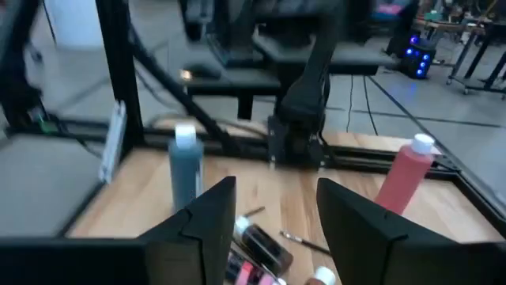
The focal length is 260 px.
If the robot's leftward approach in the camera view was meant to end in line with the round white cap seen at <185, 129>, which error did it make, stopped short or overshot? stopped short
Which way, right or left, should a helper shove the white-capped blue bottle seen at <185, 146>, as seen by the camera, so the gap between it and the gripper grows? left
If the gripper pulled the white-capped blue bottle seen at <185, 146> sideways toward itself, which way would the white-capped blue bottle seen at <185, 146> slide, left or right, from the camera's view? right
